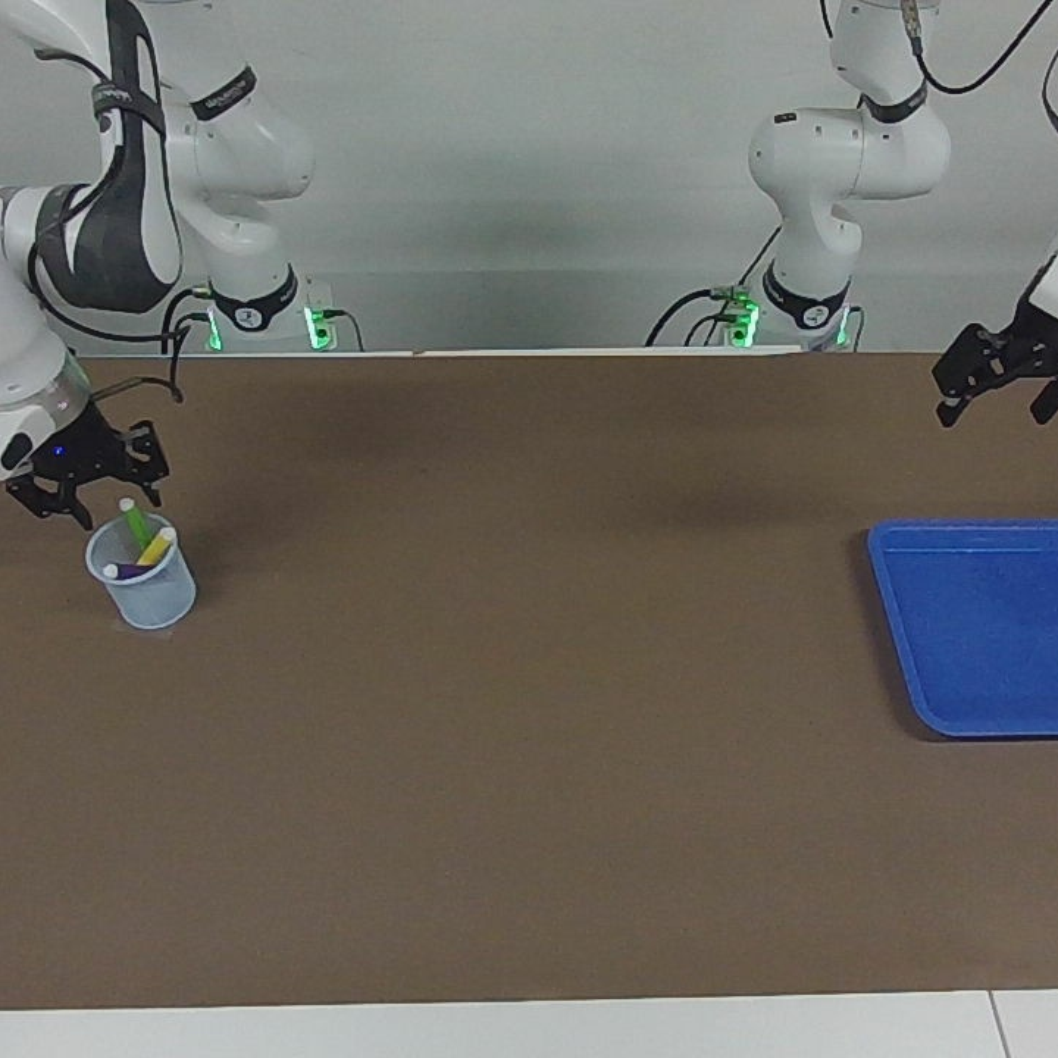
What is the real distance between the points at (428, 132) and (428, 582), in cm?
98.9
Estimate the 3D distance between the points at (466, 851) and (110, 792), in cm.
35.5
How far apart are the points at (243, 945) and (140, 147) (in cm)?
68.8
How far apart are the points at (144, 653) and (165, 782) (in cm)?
15.2
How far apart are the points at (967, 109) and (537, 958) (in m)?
1.636
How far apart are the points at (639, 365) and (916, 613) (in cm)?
48.8
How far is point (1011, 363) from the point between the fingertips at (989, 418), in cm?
9.1
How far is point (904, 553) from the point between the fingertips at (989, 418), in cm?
27.6
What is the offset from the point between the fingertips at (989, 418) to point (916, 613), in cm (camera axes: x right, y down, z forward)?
1.8, 19.4, 20.2
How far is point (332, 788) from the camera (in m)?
0.894
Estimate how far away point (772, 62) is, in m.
1.563
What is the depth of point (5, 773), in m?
0.896
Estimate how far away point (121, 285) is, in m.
0.716
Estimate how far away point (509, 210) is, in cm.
177.1
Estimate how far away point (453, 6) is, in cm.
146.5
